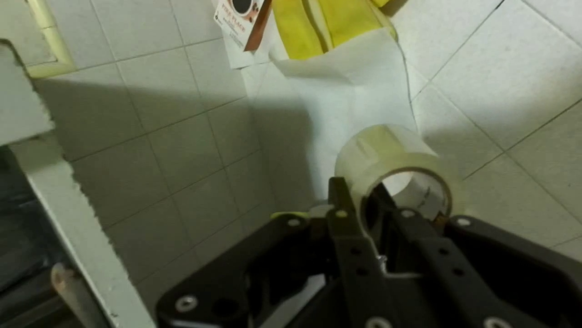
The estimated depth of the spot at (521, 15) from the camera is 29.4 centimeters.
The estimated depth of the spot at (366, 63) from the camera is 39.9 centimeters.
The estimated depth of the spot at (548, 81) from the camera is 30.0 centimeters.
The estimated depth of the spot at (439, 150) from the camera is 40.1 centimeters.
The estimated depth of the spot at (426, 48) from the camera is 36.2 centimeters.
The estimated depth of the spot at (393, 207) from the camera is 13.7 centimeters.
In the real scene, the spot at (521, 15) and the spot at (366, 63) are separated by 15.5 centimeters, point to point.
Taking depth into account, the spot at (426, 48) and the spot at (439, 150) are 12.0 centimeters apart.
